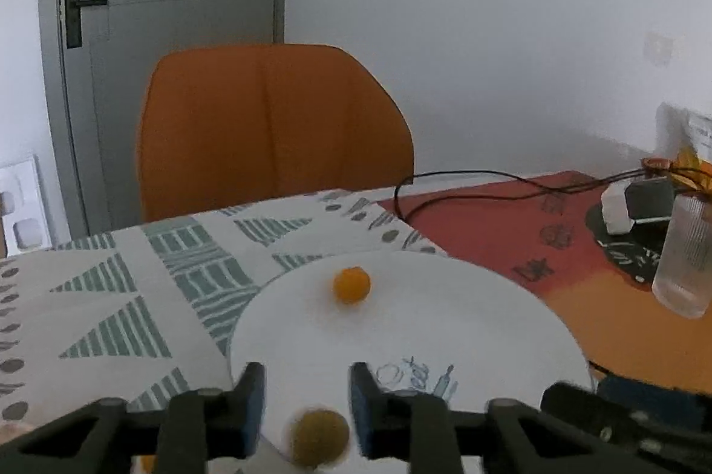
Quick one: the small orange fruit at pixel <352, 285> wider than 5 cm? no
To get the small orange fruit at pixel <352, 285> over to the white plate at pixel <466, 323>, would it have to go right or left in the image? right
